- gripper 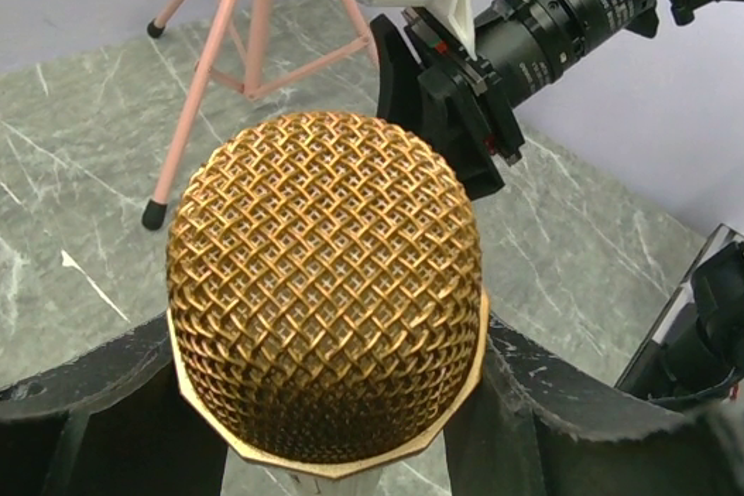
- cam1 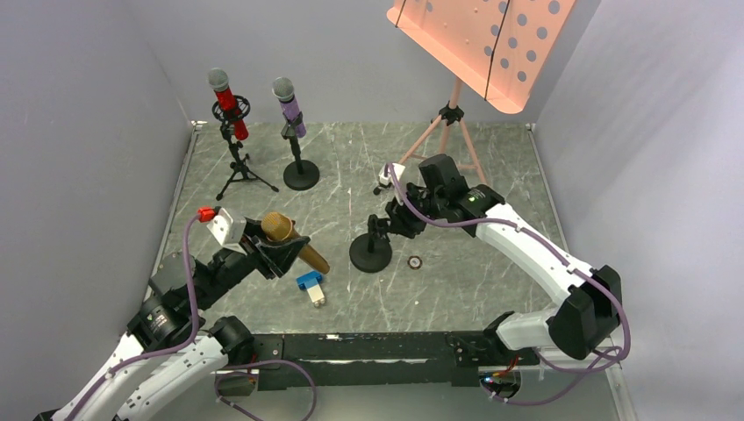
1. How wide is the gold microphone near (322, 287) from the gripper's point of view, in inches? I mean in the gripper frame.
Approximately 1.8 in
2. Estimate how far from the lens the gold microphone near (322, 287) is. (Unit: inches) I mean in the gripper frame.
Approximately 3.1 in
